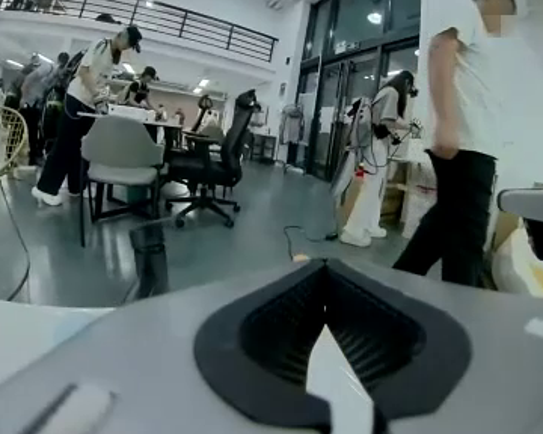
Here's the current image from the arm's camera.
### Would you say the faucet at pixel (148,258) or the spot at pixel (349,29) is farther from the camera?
the spot at pixel (349,29)

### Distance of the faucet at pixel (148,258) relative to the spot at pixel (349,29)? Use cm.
around 515.0 centimeters

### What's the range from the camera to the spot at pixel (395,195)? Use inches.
around 96.2 inches

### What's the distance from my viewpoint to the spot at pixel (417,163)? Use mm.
around 2130 millimeters

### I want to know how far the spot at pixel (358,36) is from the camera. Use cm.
around 318.5 centimeters

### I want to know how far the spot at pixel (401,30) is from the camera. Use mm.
around 2238 millimeters

